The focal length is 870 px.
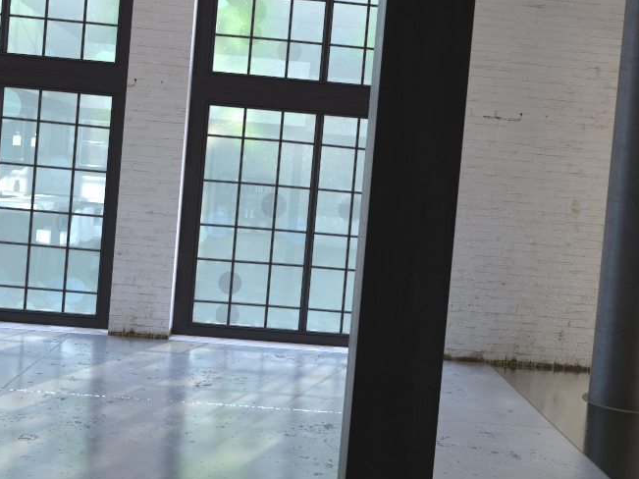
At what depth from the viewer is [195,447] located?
5.13 metres

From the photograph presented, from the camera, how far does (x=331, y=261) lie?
839 centimetres

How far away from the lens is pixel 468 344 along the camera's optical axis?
26.9 feet

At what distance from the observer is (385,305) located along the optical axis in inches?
61.5

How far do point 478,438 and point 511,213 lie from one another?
2.90 m

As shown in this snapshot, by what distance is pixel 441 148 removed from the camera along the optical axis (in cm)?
154

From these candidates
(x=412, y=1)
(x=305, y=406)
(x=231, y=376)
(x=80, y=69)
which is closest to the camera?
(x=412, y=1)

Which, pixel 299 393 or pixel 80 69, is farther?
pixel 80 69

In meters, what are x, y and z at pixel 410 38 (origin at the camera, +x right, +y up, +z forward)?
(0.16, 0.36, 1.53)

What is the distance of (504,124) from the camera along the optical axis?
8.03 m

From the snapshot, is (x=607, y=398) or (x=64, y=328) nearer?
(x=607, y=398)

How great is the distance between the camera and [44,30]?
8.09m

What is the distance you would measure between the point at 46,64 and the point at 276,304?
312 cm

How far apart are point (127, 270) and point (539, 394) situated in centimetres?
378

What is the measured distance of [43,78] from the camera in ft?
26.5

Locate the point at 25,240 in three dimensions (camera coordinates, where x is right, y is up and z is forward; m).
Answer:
(-2.78, -0.01, 8.25)

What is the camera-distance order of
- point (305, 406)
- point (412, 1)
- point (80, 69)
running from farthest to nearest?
point (80, 69)
point (305, 406)
point (412, 1)

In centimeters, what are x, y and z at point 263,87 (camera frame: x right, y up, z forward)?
(-53, 143, 817)

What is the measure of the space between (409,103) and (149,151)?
261 inches

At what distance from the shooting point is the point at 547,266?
321 inches

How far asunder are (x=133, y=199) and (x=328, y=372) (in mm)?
2399

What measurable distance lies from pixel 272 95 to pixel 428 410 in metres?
6.83

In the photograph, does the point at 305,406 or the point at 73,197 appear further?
the point at 73,197
